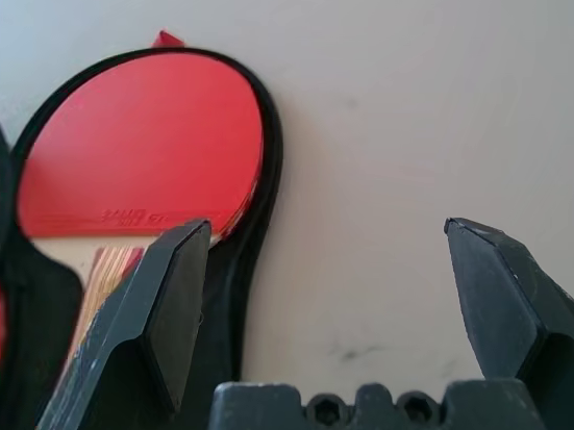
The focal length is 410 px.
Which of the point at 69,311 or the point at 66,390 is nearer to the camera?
the point at 66,390

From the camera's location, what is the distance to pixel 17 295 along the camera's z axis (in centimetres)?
22.6

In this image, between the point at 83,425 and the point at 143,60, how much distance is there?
0.288 meters

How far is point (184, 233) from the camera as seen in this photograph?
4.30 inches

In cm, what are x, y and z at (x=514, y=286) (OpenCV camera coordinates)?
(4.8, 1.5, 8.5)

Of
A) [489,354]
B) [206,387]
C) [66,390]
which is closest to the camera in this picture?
[66,390]

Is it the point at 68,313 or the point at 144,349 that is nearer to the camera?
the point at 144,349

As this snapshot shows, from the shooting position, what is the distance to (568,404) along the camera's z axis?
0.241 feet

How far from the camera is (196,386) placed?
19.4cm

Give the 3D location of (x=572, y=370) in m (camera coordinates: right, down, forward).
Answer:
(0.052, 0.028, 0.073)

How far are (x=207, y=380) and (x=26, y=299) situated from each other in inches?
4.48

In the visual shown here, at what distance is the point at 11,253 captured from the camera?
0.237m

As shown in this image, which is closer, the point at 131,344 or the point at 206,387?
the point at 131,344

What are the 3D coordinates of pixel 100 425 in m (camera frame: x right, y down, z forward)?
(-0.030, 0.034, 0.067)

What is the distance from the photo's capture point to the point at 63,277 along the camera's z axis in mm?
227

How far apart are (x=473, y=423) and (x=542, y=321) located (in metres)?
0.029

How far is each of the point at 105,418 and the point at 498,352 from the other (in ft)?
0.261

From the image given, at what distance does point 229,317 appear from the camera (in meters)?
0.208

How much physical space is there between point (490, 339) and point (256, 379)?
14.0cm

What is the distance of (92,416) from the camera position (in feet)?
0.213

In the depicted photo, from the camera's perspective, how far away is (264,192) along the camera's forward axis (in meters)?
0.241

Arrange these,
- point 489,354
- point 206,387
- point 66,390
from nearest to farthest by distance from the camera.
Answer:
point 66,390
point 489,354
point 206,387
